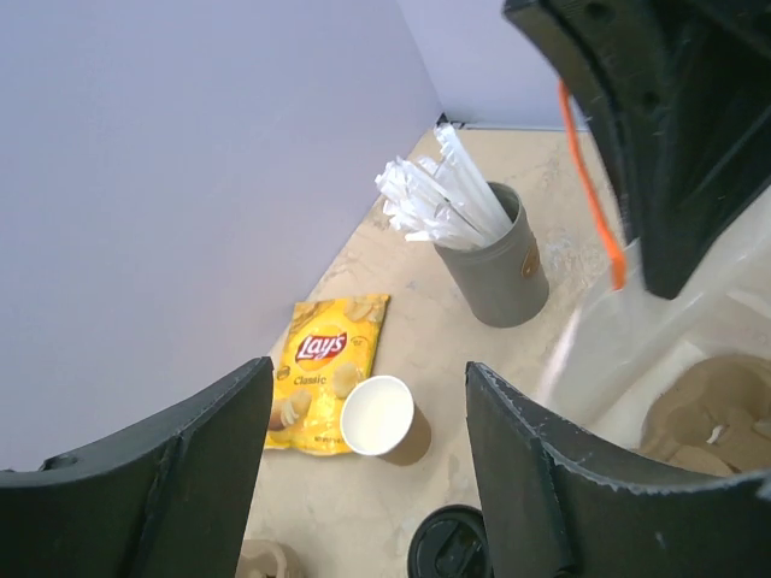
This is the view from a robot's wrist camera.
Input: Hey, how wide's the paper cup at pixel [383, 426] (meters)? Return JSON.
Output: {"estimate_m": 0.085}
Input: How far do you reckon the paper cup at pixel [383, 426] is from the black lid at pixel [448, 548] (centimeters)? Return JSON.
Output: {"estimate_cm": 14.1}
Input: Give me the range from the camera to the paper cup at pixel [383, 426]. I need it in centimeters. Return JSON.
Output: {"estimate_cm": 49.7}
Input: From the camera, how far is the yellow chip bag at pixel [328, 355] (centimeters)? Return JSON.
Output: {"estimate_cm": 66.7}
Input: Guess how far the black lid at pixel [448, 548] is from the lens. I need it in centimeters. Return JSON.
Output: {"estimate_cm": 38.9}
